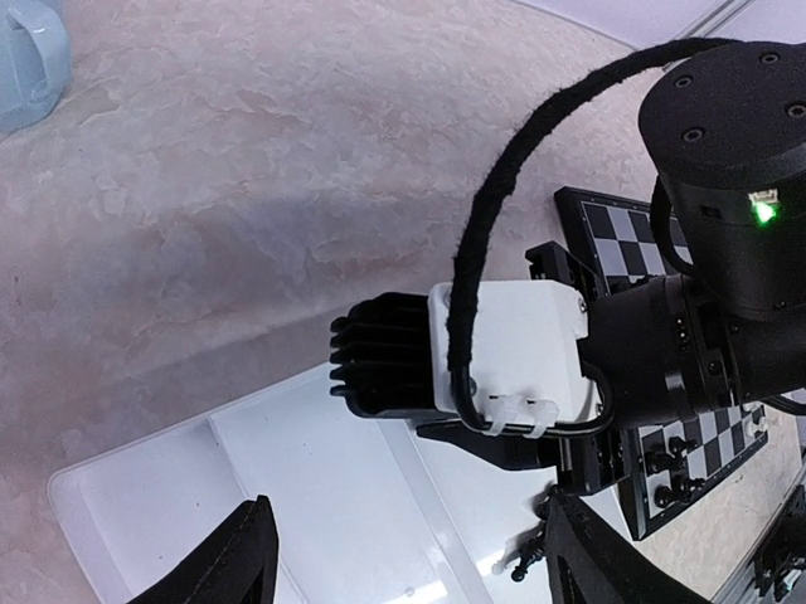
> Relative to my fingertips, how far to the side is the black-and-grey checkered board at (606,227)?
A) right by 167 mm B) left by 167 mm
A
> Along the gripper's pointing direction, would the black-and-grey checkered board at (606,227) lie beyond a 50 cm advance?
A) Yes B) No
B
